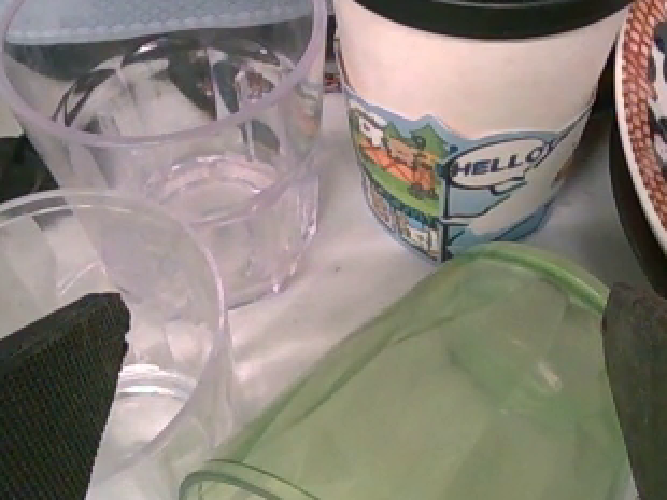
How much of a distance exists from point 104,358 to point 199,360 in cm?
10.3

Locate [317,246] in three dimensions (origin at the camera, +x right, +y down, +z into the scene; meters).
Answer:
(-0.005, -0.001, 0.273)

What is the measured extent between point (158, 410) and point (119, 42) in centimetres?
11.4

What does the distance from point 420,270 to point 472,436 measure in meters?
0.100

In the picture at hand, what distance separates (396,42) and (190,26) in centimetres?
9.6

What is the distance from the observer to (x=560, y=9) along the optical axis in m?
0.176

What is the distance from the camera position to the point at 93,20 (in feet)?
0.879

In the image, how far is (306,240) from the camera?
269 millimetres

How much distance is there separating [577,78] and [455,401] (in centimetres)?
8.6

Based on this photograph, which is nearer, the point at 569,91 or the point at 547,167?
the point at 569,91

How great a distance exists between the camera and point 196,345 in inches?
9.81

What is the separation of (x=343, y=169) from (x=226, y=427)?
0.099 metres

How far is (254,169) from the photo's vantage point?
0.763 ft

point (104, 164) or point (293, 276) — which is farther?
point (293, 276)

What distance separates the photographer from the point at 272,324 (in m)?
0.258

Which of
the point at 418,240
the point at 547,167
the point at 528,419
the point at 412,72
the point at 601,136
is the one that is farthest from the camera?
the point at 601,136

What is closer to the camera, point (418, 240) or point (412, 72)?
point (412, 72)

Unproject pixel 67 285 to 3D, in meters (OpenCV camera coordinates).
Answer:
(-0.075, 0.010, 0.243)

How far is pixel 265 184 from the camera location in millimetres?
245

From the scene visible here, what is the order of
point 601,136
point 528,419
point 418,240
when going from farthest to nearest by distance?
point 601,136, point 418,240, point 528,419

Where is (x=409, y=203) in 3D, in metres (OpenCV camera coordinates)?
(0.022, -0.014, 0.247)

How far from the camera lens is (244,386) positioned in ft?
0.806

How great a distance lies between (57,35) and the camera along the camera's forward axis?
26.3 centimetres
